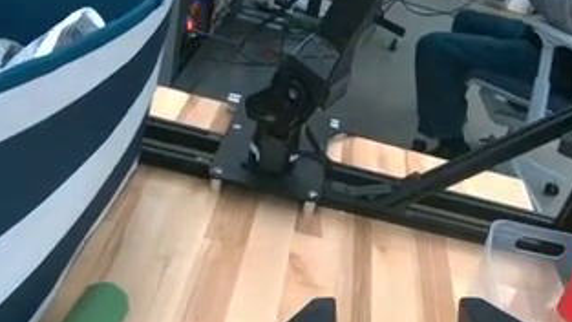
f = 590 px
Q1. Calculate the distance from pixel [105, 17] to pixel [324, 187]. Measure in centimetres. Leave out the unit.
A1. 29.2

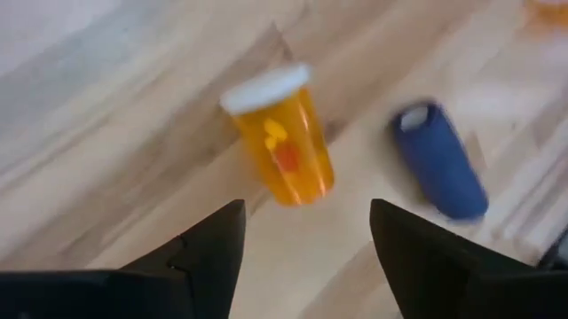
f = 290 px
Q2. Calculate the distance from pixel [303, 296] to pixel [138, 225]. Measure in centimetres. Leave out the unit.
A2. 13.4

